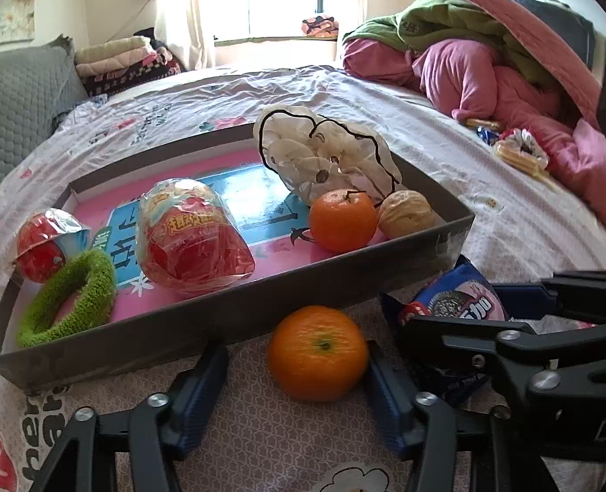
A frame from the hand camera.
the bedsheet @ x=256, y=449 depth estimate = 81 millimeters
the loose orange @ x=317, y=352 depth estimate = 88 millimeters
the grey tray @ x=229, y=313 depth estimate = 99 millimeters
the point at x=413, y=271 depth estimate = 132 millimeters
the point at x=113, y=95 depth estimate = 1242 millimeters
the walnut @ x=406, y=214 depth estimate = 140 millimeters
